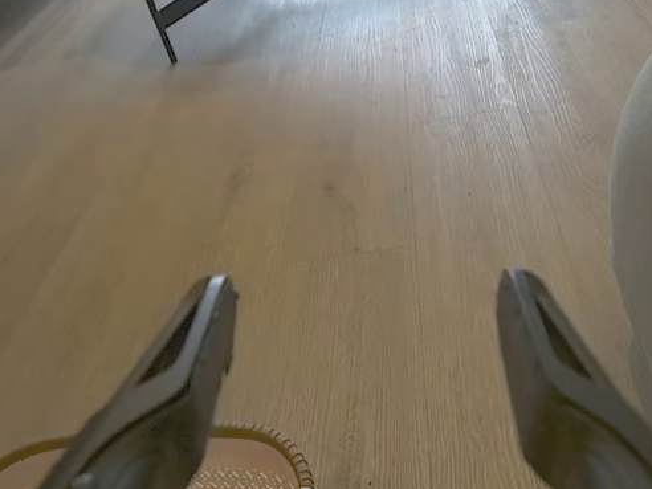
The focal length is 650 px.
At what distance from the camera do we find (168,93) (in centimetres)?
137.7

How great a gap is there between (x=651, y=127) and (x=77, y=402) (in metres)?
0.676

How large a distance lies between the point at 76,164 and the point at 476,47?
2.548ft

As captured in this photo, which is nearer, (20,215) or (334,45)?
(20,215)

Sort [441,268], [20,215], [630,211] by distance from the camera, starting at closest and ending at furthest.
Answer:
[630,211] < [441,268] < [20,215]

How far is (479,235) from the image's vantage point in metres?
0.823

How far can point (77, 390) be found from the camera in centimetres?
81.4

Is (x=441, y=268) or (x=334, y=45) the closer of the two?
(x=441, y=268)

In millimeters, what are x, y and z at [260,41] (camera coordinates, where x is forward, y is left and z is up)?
(1455, 147, 456)

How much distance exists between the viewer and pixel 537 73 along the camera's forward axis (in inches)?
42.13

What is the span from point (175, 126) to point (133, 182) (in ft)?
0.554

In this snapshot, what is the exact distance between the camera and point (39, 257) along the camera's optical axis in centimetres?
104.2

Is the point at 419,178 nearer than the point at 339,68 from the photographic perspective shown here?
Yes

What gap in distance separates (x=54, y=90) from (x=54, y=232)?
608mm

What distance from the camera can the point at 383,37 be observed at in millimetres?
1321

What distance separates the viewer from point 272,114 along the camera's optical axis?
1193mm

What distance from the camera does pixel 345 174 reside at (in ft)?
3.274

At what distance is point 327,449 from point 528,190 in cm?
42.9

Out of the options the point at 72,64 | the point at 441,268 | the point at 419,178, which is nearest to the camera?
the point at 441,268

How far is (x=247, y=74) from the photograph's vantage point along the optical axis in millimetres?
1343

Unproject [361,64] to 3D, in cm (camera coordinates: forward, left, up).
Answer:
(125.3, -6.8, 35.0)

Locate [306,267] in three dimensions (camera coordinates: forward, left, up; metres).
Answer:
(0.866, 0.024, -0.029)

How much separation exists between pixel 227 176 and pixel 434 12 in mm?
609
